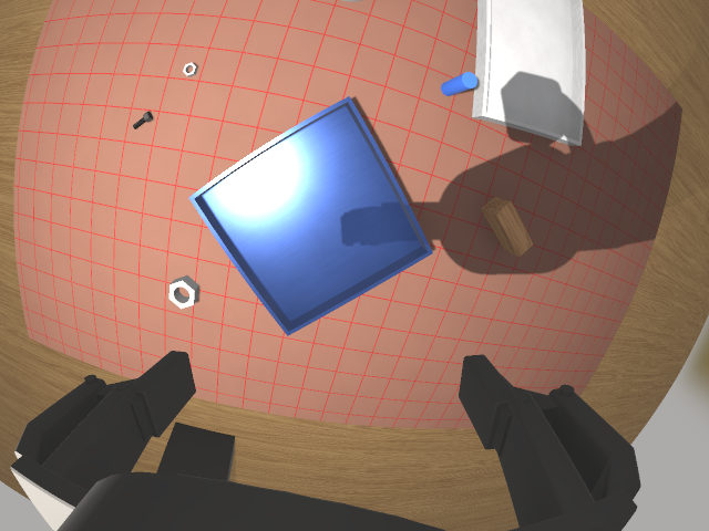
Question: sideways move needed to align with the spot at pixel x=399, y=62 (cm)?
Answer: right 6.7 centimeters

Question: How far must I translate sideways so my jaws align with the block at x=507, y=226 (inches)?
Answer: right 8.5 inches

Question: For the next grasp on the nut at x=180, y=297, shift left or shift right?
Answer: left

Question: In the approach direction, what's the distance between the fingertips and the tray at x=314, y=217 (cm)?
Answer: 31.2 centimeters

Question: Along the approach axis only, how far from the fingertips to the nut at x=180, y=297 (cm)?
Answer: 29.7 centimeters

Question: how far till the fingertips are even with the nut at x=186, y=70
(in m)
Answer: 0.256 meters

